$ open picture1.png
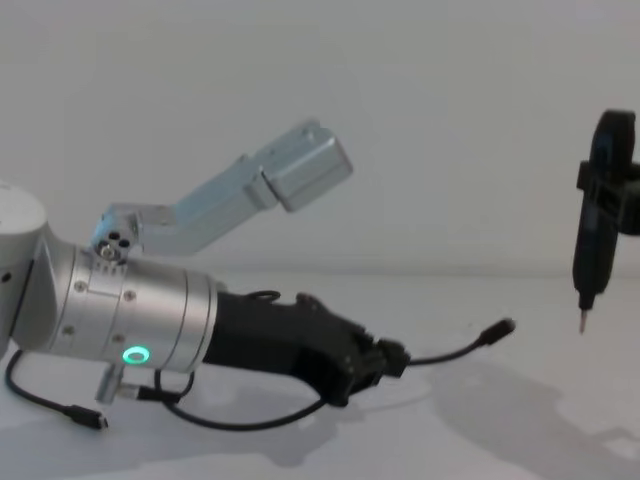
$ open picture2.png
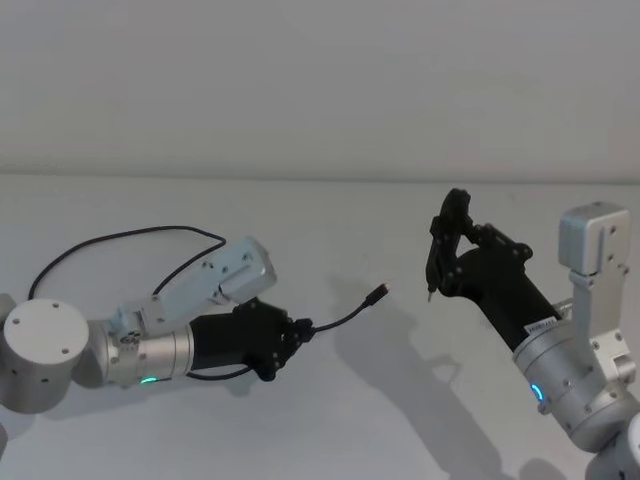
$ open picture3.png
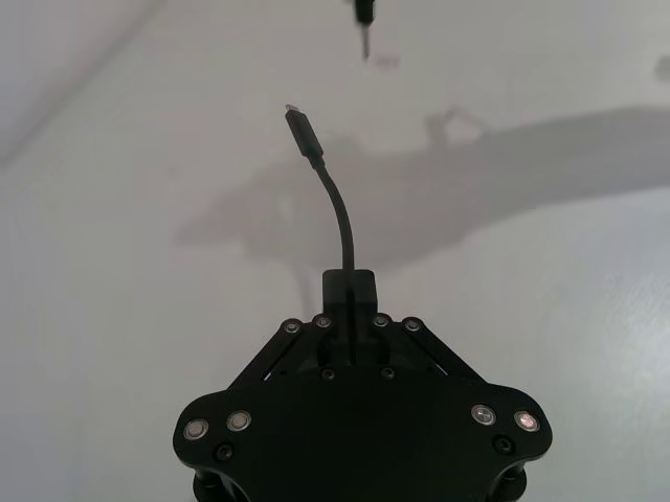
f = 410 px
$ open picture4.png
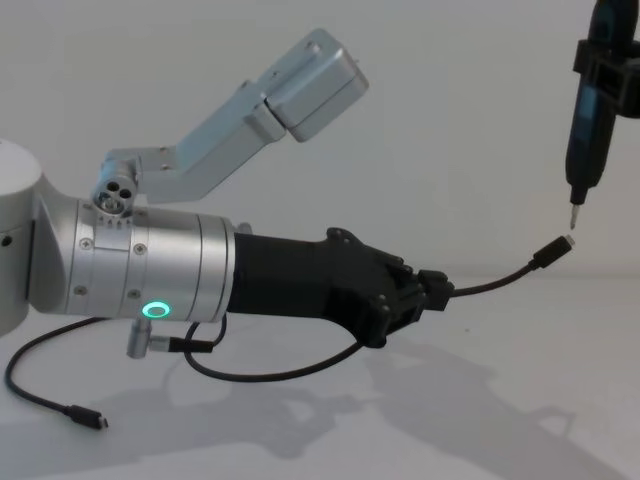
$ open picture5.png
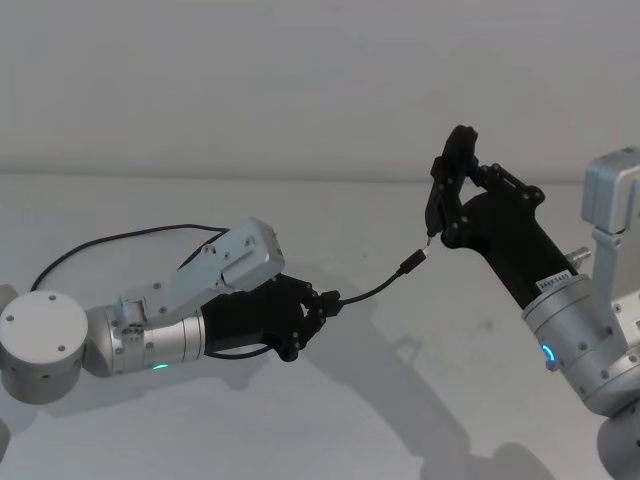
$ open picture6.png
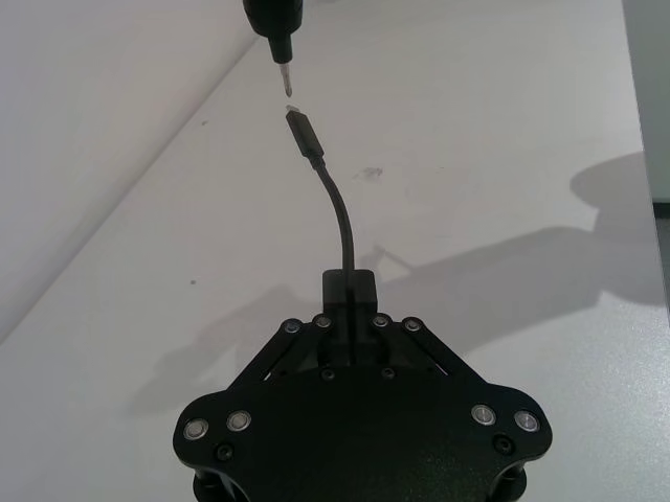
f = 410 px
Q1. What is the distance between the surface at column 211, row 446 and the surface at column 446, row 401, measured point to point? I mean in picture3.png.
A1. About 0.059 m

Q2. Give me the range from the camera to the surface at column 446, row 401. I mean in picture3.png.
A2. About 0.107 m

